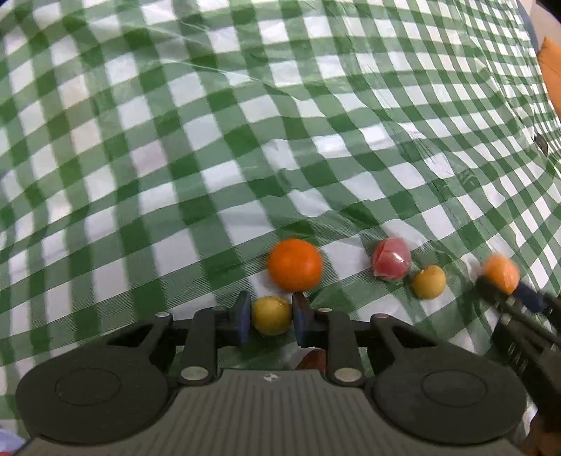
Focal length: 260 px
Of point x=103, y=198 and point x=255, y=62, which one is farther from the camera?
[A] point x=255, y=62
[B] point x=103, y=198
A
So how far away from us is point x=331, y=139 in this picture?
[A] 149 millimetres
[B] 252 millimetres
B
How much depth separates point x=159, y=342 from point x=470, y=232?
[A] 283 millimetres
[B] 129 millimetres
B
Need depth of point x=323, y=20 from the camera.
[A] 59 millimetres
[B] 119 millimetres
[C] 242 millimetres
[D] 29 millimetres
C
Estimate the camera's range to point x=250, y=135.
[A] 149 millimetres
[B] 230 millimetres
B
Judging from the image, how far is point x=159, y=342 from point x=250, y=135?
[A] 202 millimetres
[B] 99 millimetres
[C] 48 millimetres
A
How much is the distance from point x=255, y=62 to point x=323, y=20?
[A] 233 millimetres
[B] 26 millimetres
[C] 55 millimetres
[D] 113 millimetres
D
